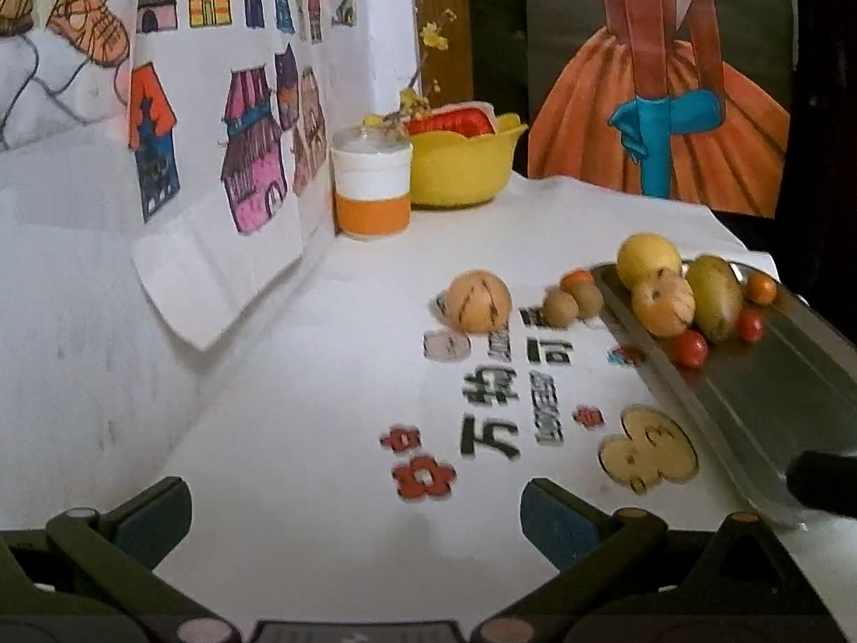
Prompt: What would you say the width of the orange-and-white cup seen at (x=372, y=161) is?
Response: 7.5 centimetres

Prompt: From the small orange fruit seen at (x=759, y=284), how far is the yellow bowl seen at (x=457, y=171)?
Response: 33.3 centimetres

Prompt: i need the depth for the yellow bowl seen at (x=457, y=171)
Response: 53.0 centimetres

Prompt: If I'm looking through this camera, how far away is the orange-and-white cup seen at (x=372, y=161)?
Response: 46.4 centimetres

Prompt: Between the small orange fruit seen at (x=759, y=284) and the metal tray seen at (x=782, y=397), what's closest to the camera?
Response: the metal tray

